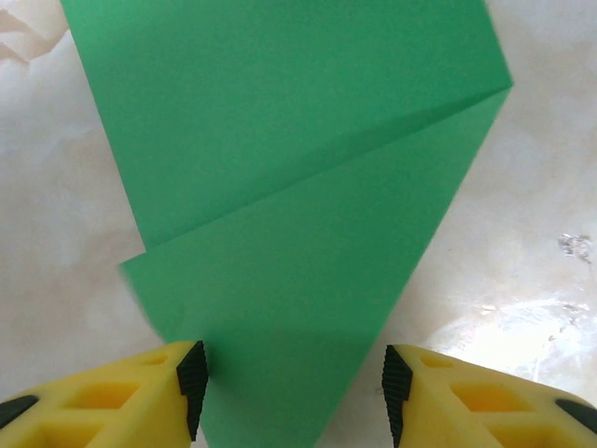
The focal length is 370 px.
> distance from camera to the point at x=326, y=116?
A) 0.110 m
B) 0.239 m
A) 0.110 m
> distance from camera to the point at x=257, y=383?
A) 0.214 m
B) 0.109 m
B) 0.109 m
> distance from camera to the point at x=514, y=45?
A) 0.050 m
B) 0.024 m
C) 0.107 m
C) 0.107 m
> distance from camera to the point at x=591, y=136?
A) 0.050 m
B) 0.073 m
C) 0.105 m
C) 0.105 m
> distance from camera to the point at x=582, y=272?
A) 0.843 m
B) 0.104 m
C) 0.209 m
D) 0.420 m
B) 0.104 m
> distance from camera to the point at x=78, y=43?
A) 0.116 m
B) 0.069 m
A) 0.116 m
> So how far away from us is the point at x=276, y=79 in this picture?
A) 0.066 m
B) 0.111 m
B) 0.111 m
